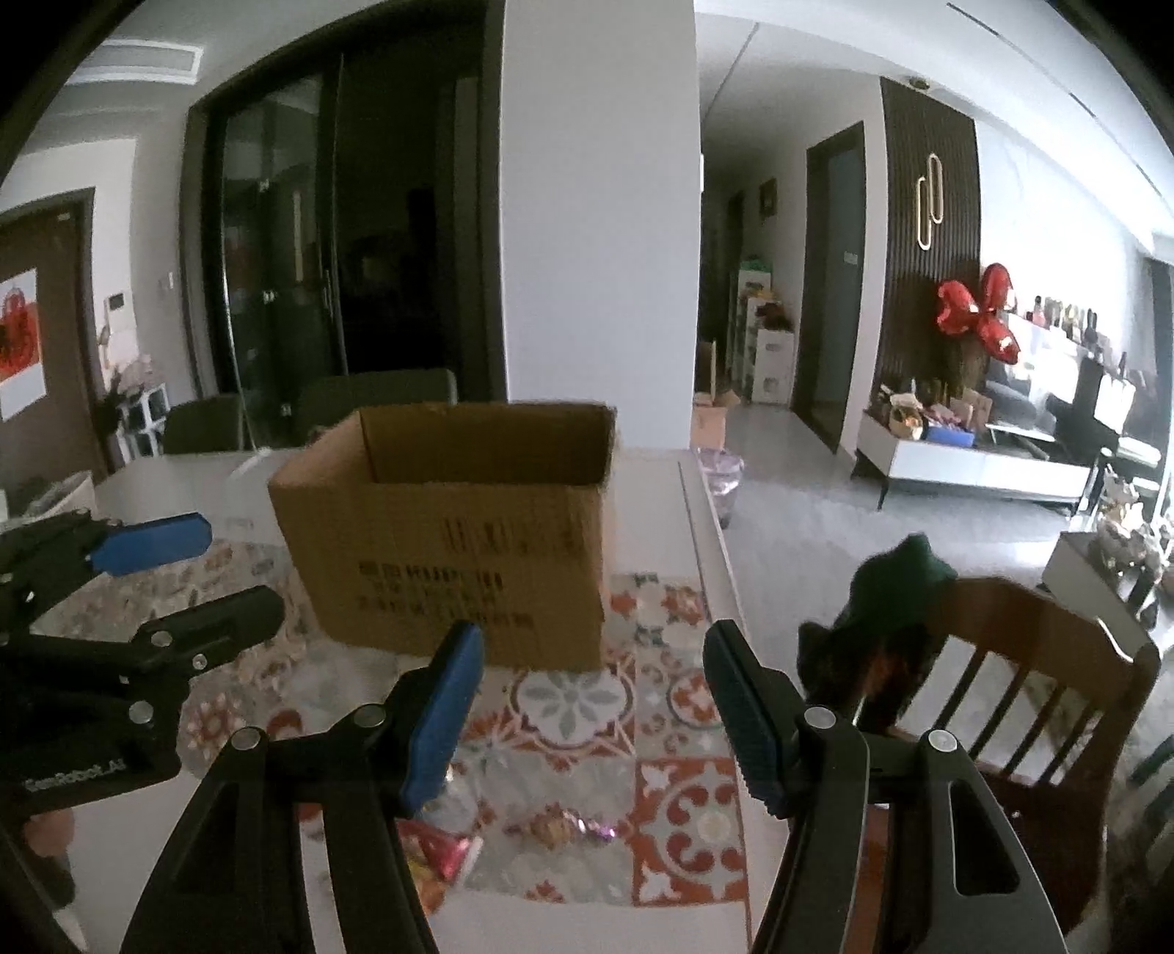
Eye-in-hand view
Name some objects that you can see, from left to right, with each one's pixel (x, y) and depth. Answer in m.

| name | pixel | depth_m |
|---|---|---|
| dark dining chair | [324, 402] | 0.740 |
| cardboard box | [398, 525] | 0.250 |
| red candy wrapper | [451, 857] | 0.175 |
| patterned table runner | [638, 745] | 0.258 |
| cardboard box | [708, 428] | 1.849 |
| trash bin | [723, 470] | 1.701 |
| blue box | [935, 433] | 1.683 |

